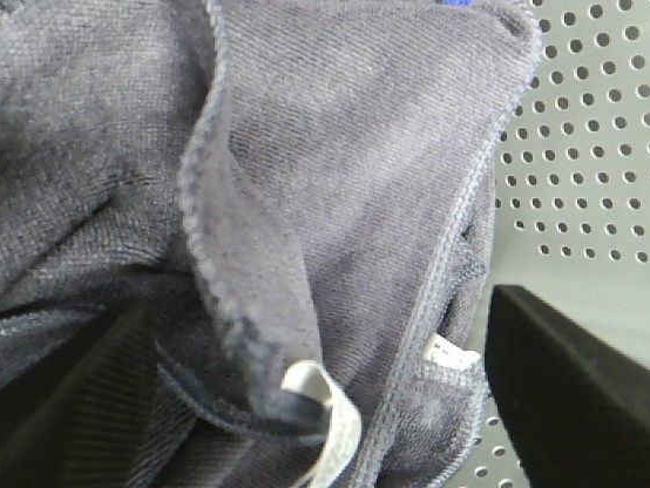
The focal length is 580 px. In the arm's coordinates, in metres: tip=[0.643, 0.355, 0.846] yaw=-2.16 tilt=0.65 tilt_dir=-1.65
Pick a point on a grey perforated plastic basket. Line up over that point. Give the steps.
Grey perforated plastic basket: at (594, 154)
Spot straight below the gripper: (314, 333)
Gap right in the image ≈ 0.148 m
Gap up in the image ≈ 0.038 m
Image right, in the arm's axes = (cos(yaw), sin(yaw)) = (cos(-2.16), sin(-2.16)) = (-0.556, -0.831)
Image up, in the arm's axes = (-sin(yaw), cos(yaw)) = (0.831, -0.556)
Move = gap right × image right + gap up × image up = 0.148 × (-0.556, -0.831) + 0.038 × (0.831, -0.556) = (-0.051, -0.144) m
New position = tip + move = (0.643, 0.355) + (-0.051, -0.144) = (0.592, 0.211) m
Distance to move = √((-0.051)² + (-0.144)²) = 0.153 m
Lined up to begin with (within 0.02 m)? 0.153 ≥ 0.02, so no
